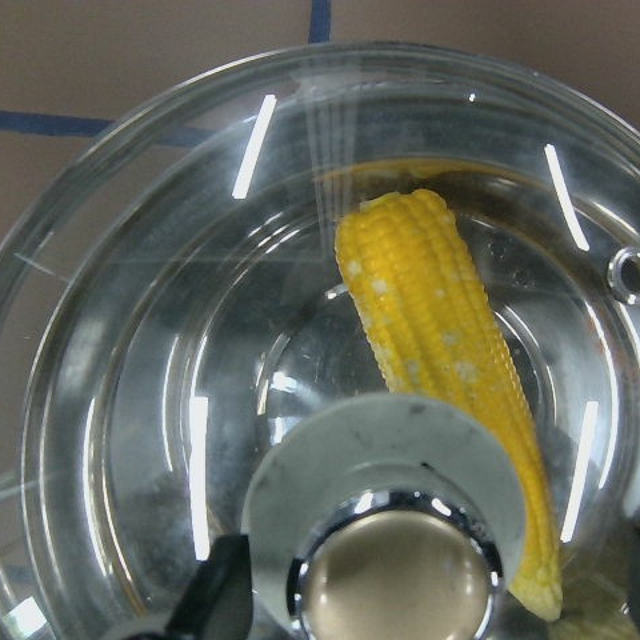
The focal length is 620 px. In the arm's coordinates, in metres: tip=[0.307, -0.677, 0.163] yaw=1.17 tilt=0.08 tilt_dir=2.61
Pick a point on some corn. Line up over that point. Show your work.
Corn: pixel (403, 256)
Going straight down, the gripper lands at: (434, 543)
Offset right in the picture ≈ -0.005 m
Offset up in the picture ≈ 0.077 m
Picture right, in the arm's axes = (cos(yaw), sin(yaw)) = (cos(1.17), sin(1.17)) = (0.390, 0.921)
Picture up, in the arm's axes = (-sin(yaw), cos(yaw)) = (-0.921, 0.390)
Move = offset right × picture right + offset up × picture up = -0.005 × (0.390, 0.921) + 0.077 × (-0.921, 0.390) = (-0.073, 0.025) m
Goal = tip + move = (0.307, -0.677) + (-0.073, 0.025) = (0.234, -0.652) m
Distance to move = √((-0.073)² + 0.025²) = 0.077 m
Already lined up (within 0.02 m)? 0.077 ≥ 0.02, so no
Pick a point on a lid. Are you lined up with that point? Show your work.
Lid: pixel (168, 279)
Going straight down, the gripper lands at: (434, 543)
Offset right in the picture ≈ -0.081 m
Offset up in the picture ≈ 0.071 m
Picture right, in the arm's axes = (cos(yaw), sin(yaw)) = (cos(1.17), sin(1.17)) = (0.390, 0.921)
Picture up, in the arm's axes = (-sin(yaw), cos(yaw)) = (-0.921, 0.390)
Move = offset right × picture right + offset up × picture up = -0.081 × (0.390, 0.921) + 0.071 × (-0.921, 0.390) = (-0.097, -0.047) m
Goal = tip + move = (0.307, -0.677) + (-0.097, -0.047) = (0.210, -0.724) m
Distance to move = √((-0.097)² + (-0.047)²) = 0.108 m
Lined up (within 0.02 m)? 0.108 ≥ 0.02, so no
